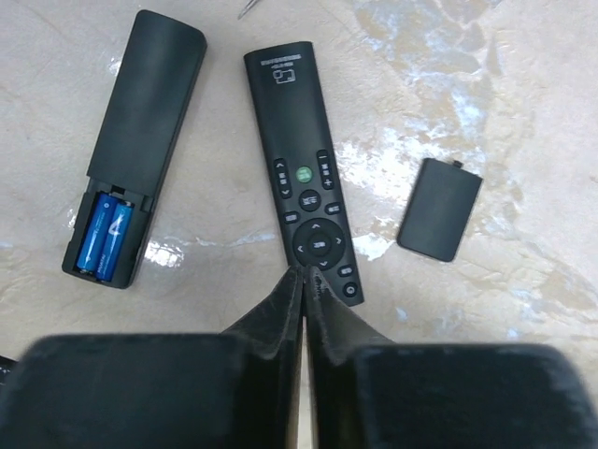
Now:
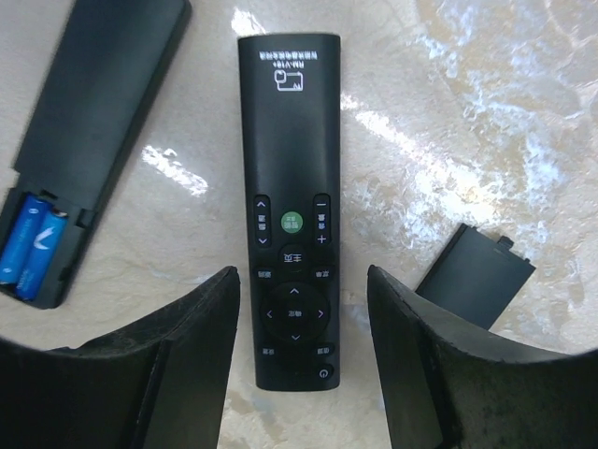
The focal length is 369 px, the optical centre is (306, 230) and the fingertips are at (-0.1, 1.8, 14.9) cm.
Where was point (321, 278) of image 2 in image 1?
[334, 212]
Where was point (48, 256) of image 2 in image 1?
[120, 240]
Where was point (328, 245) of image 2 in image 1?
[334, 186]
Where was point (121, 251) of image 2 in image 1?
[174, 230]
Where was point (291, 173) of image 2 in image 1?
[296, 139]
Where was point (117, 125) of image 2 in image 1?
[166, 128]
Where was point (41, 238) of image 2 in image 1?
[114, 226]
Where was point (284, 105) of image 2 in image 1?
[284, 93]
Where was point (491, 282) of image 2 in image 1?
[455, 195]
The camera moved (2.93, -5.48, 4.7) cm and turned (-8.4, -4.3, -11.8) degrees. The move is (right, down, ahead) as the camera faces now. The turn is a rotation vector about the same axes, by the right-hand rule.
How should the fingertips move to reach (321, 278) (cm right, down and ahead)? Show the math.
Match in image 1: (334, 212)
Lens distortion: small
With the camera's turn undone = (334, 212) rotated by (8.4, 4.3, 11.8) degrees = (371, 166)
Disparity in y = 166 − 278 = -112 px
Pixels from centre = 166 − 230 = -64 px
Depth = (focal length × move down − pixels from centre × move ahead) ÷ disparity = (369 × (-5.48) − (-64) × 4.7) ÷ (-112) = (-2022.12 − (-300.8)) ÷ (-112) = -1721.32 ÷ (-112) = 15.4 cm
Right of the camera = (x − centre x) × depth ÷ focal length = (321 − 306) × 15.4 ÷ 369 = 0.6 cm
Down from the camera = (y − centre y) × depth ÷ focal length = (278 − 230) × 15.4 ÷ 369 = 2.0 cm
Offset = (right, down, depth) − fingertips = (0.6, 2.0, 15.4) − (-0.1, 1.8, 14.9) = (0.7, 0.2, 0.5) cm
Would the fingertips close on that exact spot? yes
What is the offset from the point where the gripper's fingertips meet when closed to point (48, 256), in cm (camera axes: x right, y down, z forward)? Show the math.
Match in image 1: (120, 240)
Lens distortion: small
With the camera's turn undone = (120, 240) rotated by (8.4, 4.3, 11.8) degrees = (158, 152)
Disparity in x = 158 − 48 = 110 px
Pixels from centre = 158 − 306 = -148 px
Depth = (focal length × move right − pixels from centre × move ahead) ÷ disparity = (369 × 2.93 − (-148) × 4.7) ÷ 110 = (1081.17 − (-695.6)) ÷ 110 = 1776.77 ÷ 110 = 16.2 cm
Right of the camera ≈ -11.5 cm
Down from the camera ≈ 1.2 cm
Offset = (right, down, depth) − fingertips = (-11.5, 1.2, 16.2) − (-0.1, 1.8, 14.9) = (-11.4, -0.6, 1.3) cm
Would the fingertips close on that exact spot? no
